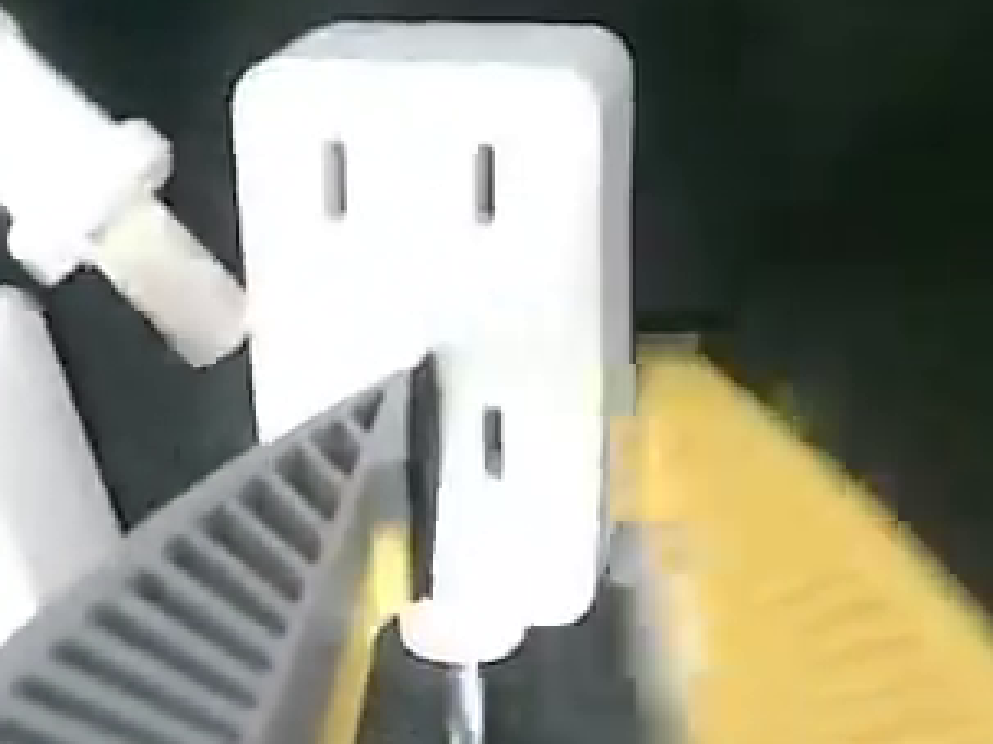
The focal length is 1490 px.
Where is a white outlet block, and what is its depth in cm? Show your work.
Pixel: (440, 165)
Opposite edges: (253, 342), (630, 342)
Span in the image = 630 − 253 = 377 px
Physical span ≈ 3.7 cm
Distance = focal length × physical span ÷ span in the image = 1490 × 3.7 ÷ 377 = 14.6 cm
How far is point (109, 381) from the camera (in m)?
0.165
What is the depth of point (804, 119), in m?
0.140
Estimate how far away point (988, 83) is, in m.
0.136
